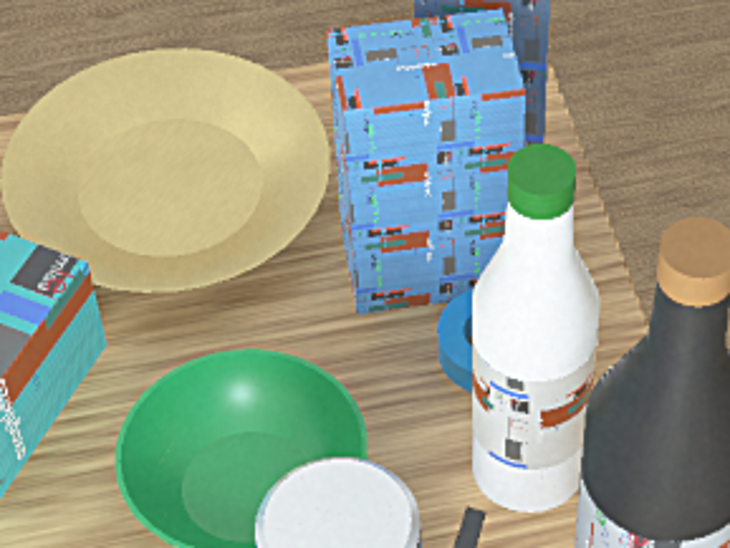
Distance between the bowl at x=228, y=445 and point x=309, y=362 please roughly 2.4 inches
Q: distance between point x=188, y=36 and point x=87, y=337? Roughly 60.2 inches in a straight line.
Please tell me the depth of the bowl at x=228, y=445 as seen from the camera. Roughly 42.3 inches from the viewpoint.
I need to know which is nearer the camera, point x=188, y=36 or point x=190, y=286. Point x=190, y=286 sits closer.
Which is the more faraway one, point x=412, y=526 or point x=309, y=362? Point x=309, y=362 sits farther back.
How far into the scene is point x=87, y=337, counting from the camera? It's roughly 43.2 inches from the lens.
How much is the distance from point x=412, y=526 to point x=269, y=359? It comes to 7.2 inches.
